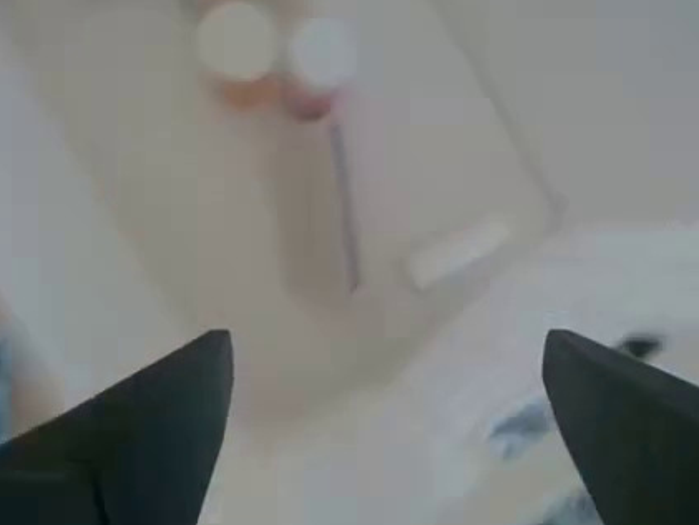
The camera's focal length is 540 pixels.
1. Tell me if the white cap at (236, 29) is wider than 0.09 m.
no
